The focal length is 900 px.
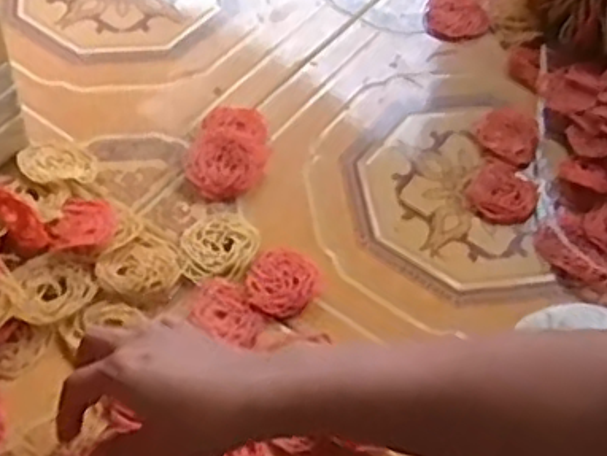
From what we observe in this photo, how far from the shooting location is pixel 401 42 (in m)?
0.842

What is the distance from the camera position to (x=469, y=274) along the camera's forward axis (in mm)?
684

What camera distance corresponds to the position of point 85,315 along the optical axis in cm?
63.6

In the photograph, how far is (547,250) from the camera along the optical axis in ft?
2.271

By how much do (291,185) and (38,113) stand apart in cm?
22.6

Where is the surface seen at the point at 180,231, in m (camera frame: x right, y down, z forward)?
(-0.093, 0.002, 0.689)

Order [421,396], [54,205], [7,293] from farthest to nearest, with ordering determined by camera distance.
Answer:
1. [54,205]
2. [7,293]
3. [421,396]

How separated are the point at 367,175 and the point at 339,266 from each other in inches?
3.80

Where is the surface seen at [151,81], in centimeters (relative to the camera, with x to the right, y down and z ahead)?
(-13.2, -12.8, 78.2)

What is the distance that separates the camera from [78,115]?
0.772 m

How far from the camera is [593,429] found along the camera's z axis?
42.5 cm

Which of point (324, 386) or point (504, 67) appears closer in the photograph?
point (324, 386)

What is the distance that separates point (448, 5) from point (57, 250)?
45.0 cm

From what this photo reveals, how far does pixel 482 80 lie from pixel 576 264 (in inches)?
8.51

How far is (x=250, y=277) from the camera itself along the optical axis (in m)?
0.662

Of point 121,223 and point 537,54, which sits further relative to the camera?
point 537,54

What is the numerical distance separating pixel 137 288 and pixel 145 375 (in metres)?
0.160

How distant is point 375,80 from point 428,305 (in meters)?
0.243

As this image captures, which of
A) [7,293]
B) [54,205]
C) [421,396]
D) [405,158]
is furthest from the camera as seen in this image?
[405,158]

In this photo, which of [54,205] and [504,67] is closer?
[54,205]

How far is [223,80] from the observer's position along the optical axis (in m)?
0.780

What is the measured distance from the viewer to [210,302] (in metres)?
0.647

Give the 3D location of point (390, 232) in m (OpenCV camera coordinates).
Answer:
(0.069, 0.004, 0.707)
